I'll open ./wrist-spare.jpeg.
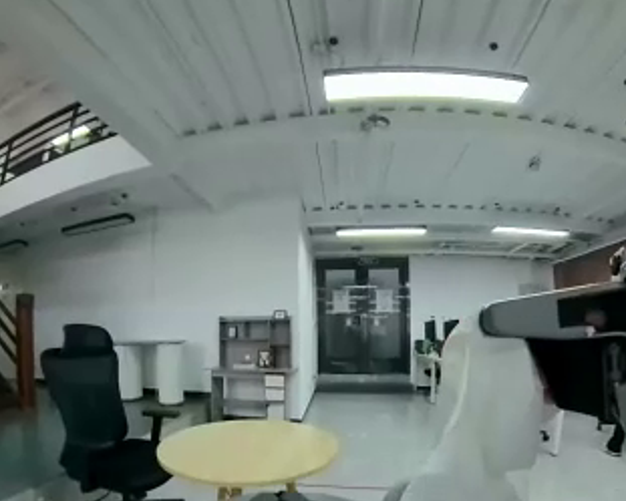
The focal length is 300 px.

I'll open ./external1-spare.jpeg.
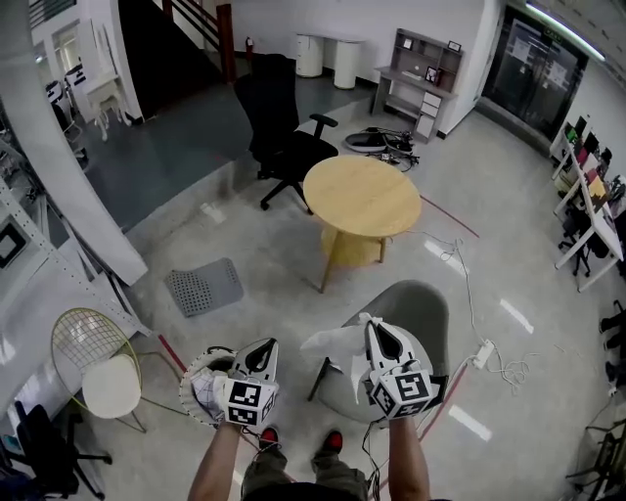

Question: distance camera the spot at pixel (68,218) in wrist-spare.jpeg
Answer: roughly 12.3 ft

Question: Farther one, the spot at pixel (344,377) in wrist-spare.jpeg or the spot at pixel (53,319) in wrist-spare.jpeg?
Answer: the spot at pixel (344,377) in wrist-spare.jpeg

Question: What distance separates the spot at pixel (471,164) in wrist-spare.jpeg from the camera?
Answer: roughly 10.9 ft

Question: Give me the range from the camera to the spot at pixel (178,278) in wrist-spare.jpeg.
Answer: roughly 12.2 ft

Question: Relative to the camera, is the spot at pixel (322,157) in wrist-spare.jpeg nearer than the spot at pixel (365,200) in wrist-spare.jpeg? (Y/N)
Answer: Y

